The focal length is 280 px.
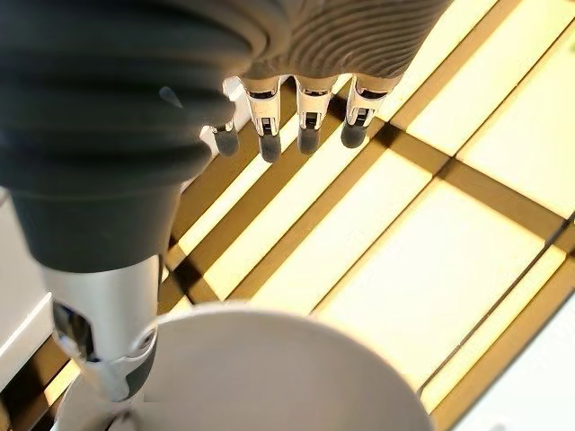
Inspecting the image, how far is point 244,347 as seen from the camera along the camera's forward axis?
0.204m

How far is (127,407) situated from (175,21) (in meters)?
0.226

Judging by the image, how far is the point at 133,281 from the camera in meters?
0.076

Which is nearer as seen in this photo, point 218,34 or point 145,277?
point 218,34

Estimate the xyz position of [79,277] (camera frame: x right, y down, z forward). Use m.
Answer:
(-0.047, 0.012, 0.069)

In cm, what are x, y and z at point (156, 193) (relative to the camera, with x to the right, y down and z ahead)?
(-2.5, -0.8, 6.2)

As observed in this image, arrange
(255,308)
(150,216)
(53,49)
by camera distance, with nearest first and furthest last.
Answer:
(53,49) → (150,216) → (255,308)

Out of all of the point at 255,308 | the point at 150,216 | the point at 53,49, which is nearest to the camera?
the point at 53,49

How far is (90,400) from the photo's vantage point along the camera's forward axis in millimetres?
177

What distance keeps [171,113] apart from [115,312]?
2.25 inches

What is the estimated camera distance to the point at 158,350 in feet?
0.621

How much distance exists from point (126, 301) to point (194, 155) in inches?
1.80

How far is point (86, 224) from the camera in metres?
0.060

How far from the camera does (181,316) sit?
7.14 inches

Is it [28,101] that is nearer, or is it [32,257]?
[28,101]

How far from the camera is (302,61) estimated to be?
80 mm

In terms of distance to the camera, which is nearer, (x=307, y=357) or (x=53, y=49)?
(x=53, y=49)

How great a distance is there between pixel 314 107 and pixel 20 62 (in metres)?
0.134

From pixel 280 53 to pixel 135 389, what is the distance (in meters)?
0.130

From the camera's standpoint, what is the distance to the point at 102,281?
2.80 inches

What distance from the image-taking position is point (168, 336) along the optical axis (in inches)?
7.31

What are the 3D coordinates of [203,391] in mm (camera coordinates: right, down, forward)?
(-52, 119, 209)
